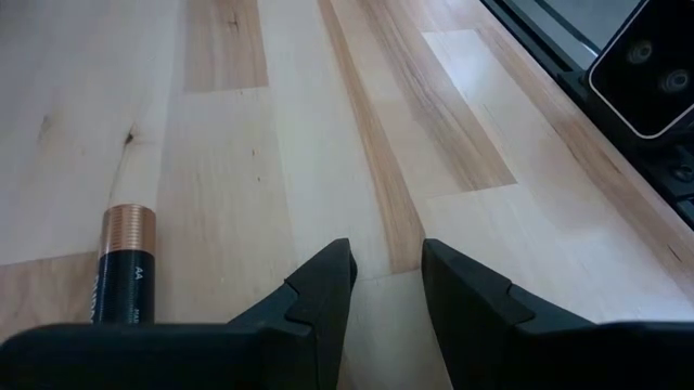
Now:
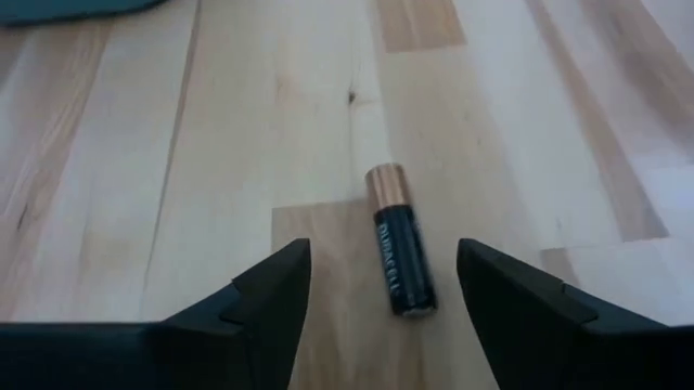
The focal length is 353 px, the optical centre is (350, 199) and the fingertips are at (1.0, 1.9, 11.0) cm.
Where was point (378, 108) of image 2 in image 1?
[157, 150]
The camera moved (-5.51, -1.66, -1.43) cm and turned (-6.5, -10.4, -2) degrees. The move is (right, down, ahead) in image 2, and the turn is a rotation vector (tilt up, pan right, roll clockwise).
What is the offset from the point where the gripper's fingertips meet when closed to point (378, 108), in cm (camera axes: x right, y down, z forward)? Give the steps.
In image 1: (157, 150)
Lens distortion: small
With the camera's turn undone = (157, 150) rotated by (6.5, 10.4, 2) degrees = (233, 108)
Parallax in x = 233 − 378 = -145 px
Pixels from centre = 233 − 350 = -117 px
Depth = (focal length × move right − pixels from centre × move ahead) ÷ parallax = (353 × (-5.51) − (-117) × (-1.43)) ÷ (-145) = (-1945.03 − 167.31) ÷ (-145) = -2112.34 ÷ (-145) = 14.6 cm
Right of the camera = (x − centre x) × depth ÷ focal length = (378 − 350) × 14.6 ÷ 353 = 1.2 cm
Down from the camera = (y − centre y) × depth ÷ focal length = (108 − 199) × 14.6 ÷ 353 = -3.8 cm
Offset = (right, down, depth) − fingertips = (1.2, -3.8, 14.6) − (1.0, 1.9, 11.0) = (0.2, -5.7, 3.6) cm
If I closed now, would that point be between the fingertips? no
